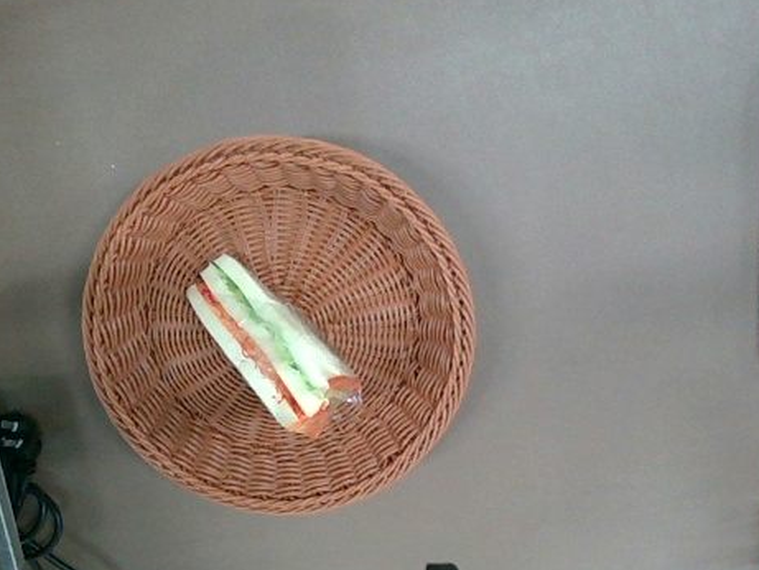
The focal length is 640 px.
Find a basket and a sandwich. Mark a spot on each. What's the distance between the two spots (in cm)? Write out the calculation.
Basket: pixel (130, 383), depth ≈ 50.6 cm
Sandwich: pixel (272, 345), depth ≈ 44.6 cm
Gap across the image ≈ 12.2 cm
Depth gap = 50.6 - 44.6 = 6.0 cm
Total distance = √(gap across the image² + depth gap²) = √(12.2² + 6.0²) = 13.6 cm
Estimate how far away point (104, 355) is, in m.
0.485
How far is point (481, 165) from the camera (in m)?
0.488
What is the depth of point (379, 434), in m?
0.527
